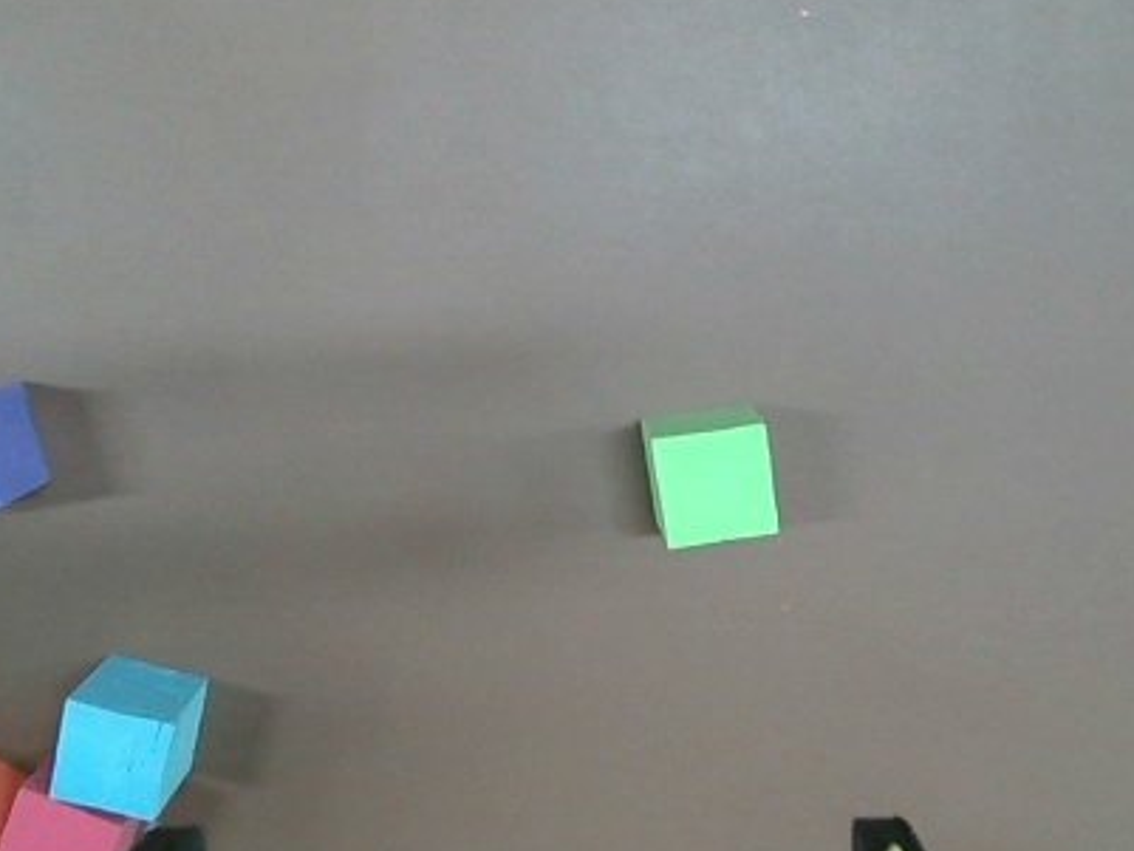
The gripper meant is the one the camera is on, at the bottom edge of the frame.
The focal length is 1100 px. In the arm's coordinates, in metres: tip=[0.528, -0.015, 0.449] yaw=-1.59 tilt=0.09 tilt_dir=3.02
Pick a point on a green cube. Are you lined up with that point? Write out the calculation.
Green cube: pixel (708, 459)
Spot straight below the gripper: (585, 376)
Offset right in the picture ~ 0.063 m
Offset up in the picture ~ -0.034 m
Picture right, in the arm's axes = (cos(yaw), sin(yaw)) = (cos(-1.59), sin(-1.59)) = (-0.019, -1.000)
Picture up, in the arm's axes = (-sin(yaw), cos(yaw)) = (1.000, -0.019)
Move = offset right * picture right + offset up * picture up = 0.063 * (-0.019, -1.000) + (-0.034) * (1.000, -0.019) = (-0.035, -0.062) m
New position = tip + move = (0.528, -0.015) + (-0.035, -0.062) = (0.493, -0.077) m
Length of the move = sqrt((-0.035)**2 + (-0.062)**2) = 0.071 m
Lined up (within 0.02 m)? 0.071 >= 0.02, so no
